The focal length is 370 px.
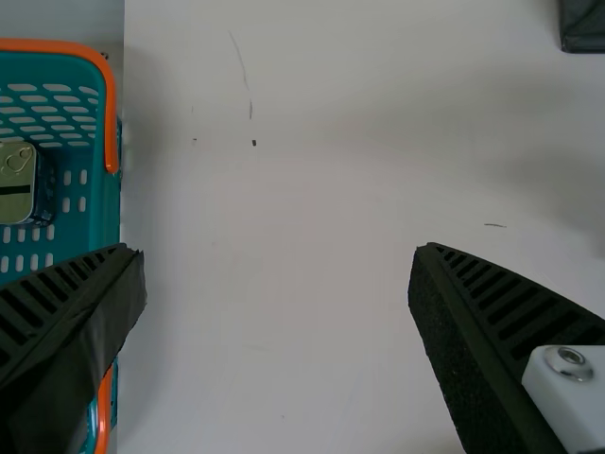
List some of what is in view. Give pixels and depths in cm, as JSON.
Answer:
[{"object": "basket", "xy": [107, 213], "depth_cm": 29.6}, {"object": "tin", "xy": [17, 184], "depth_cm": 43.0}]

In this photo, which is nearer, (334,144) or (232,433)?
(232,433)

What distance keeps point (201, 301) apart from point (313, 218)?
129 mm

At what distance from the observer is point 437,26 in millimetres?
412

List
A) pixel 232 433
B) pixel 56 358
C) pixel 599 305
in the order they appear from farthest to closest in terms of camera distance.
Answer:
1. pixel 599 305
2. pixel 232 433
3. pixel 56 358

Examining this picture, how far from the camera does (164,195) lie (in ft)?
1.159

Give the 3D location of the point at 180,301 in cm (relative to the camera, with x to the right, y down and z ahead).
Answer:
(-11.2, 7.3, 33.6)

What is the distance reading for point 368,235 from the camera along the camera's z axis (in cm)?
36.1

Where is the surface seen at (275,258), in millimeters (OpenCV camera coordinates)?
(-26, 35, 350)

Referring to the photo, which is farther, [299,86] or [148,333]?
[299,86]

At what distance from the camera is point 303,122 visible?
1.240 feet

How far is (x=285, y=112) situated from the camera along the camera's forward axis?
378mm

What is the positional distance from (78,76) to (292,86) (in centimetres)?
20.4

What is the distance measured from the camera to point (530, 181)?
38.5 cm

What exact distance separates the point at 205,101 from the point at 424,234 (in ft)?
0.846

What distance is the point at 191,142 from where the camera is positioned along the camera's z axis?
1.197 feet

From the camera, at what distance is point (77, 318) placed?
7.9 cm

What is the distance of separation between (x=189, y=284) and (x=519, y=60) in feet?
1.408
